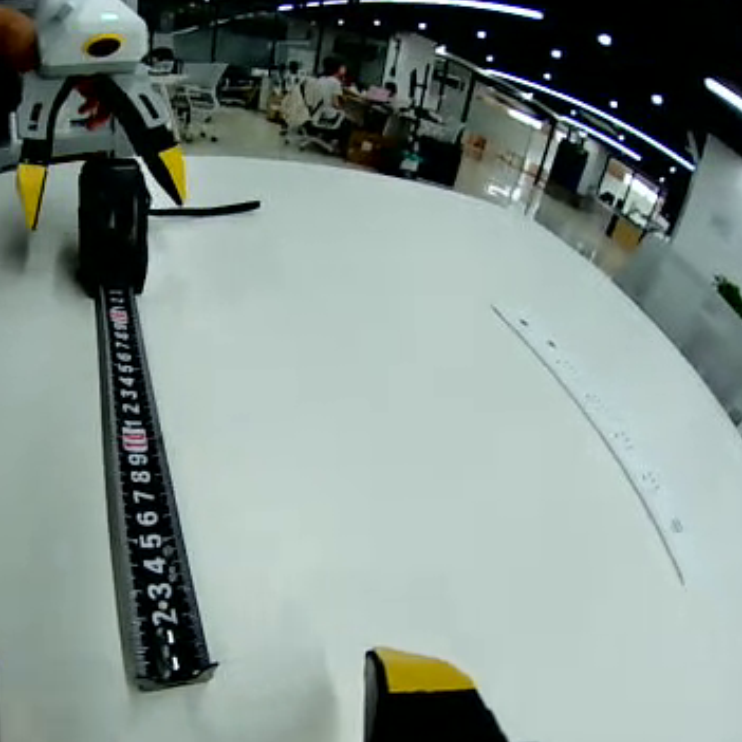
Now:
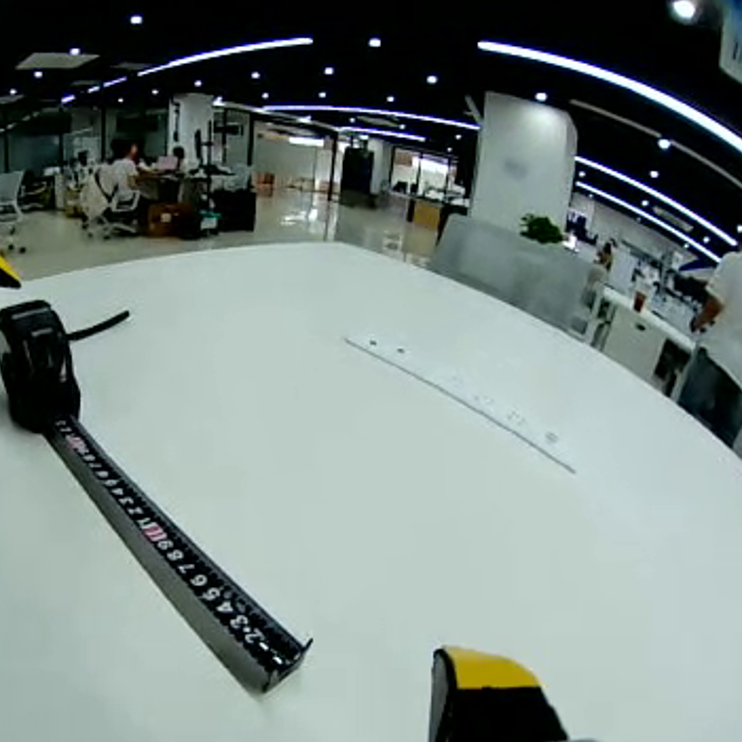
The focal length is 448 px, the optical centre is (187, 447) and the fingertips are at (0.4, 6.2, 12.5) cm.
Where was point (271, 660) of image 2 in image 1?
[168, 661]
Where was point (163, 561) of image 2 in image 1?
[121, 481]
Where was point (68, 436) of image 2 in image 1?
[114, 308]
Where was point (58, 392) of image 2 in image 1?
[124, 258]
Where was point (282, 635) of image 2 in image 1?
[195, 636]
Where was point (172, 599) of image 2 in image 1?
[111, 533]
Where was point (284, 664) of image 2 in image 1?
[180, 673]
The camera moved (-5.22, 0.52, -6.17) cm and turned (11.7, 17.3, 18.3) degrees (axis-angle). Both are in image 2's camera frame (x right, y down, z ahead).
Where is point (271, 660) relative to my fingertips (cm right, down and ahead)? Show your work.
Same point in image 1: (168, 661)
Lens distortion: large, but it mostly cancels out here
With the camera's turn undone = (168, 661) rotated by (-11.7, -17.3, -18.3) degrees = (116, 816)
Shift in y = 816 - 660 = 156 px
Pixels from centre = 816 - 447 = 369 px
Depth = (focal length × move down - pixels from centre × move ahead) / shift = (448 × 0.52 - 369 × (-6.17)) / 156 = (232.96 - (-2276.73)) / 156 = 2509.69 / 156 = 16.1 cm
Right of the camera ≈ 3.3 cm
Down from the camera ≈ 8.5 cm
Offset = (right, down, depth) - fingertips = (3.3, 8.5, 16.1) - (0.4, 6.2, 12.5) = (2.9, 2.3, 3.6) cm
Between the fingers? no
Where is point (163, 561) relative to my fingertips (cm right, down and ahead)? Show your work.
Same point in image 1: (121, 481)
Lens distortion: small
With the camera's turn undone = (121, 481) rotated by (-11.7, -17.3, -18.3) degrees = (0, 628)
Shift in x = 0 - 163 = -163 px
Pixels from centre = 0 - 187 = -187 px
Depth = (focal length × move right - pixels from centre × move ahead) / shift = (448 × (-5.22) - (-187) × (-6.17)) / (-163) = (-2338.56 - 1153.79) / (-163) = -3492.35 / (-163) = 21.4 cm
Right of the camera ≈ -1.1 cm
Down from the camera ≈ 5.6 cm
Offset = (right, down, depth) - fingertips = (-1.1, 5.6, 21.4) - (0.4, 6.2, 12.5) = (-1.5, -0.6, 8.9) cm
Between the fingers? no
